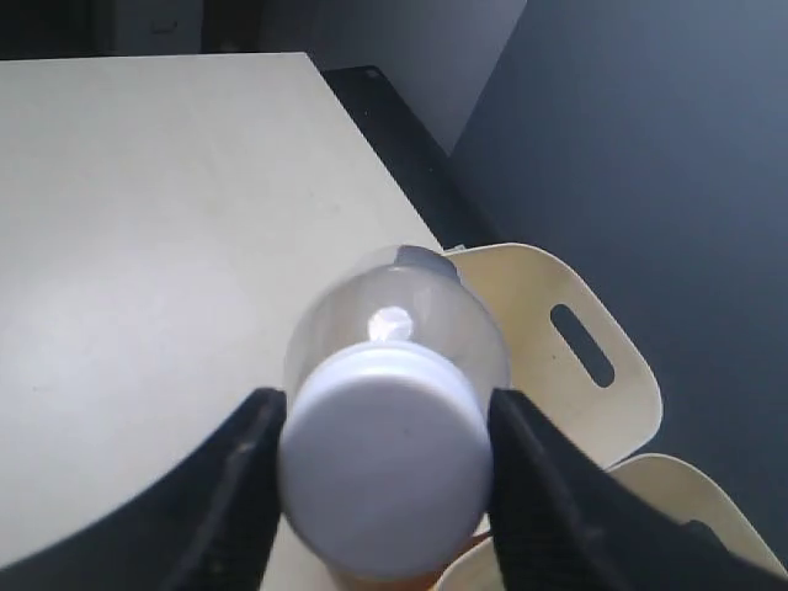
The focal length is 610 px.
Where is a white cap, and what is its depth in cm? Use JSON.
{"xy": [373, 473], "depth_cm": 8.4}
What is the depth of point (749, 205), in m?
0.710
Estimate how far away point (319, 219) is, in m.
0.641
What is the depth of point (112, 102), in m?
0.656
